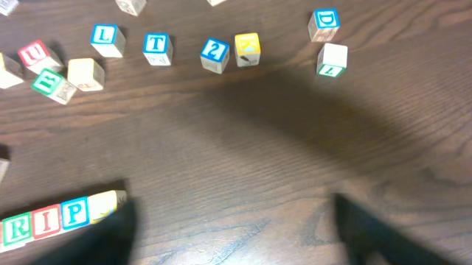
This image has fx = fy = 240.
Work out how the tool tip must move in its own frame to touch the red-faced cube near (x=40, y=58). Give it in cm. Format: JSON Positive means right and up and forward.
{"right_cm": -24.8, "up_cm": 3.1, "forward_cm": 23.9}
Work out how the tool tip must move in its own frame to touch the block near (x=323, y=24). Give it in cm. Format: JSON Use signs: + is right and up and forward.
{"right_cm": 11.7, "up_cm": 6.9, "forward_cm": 27.7}
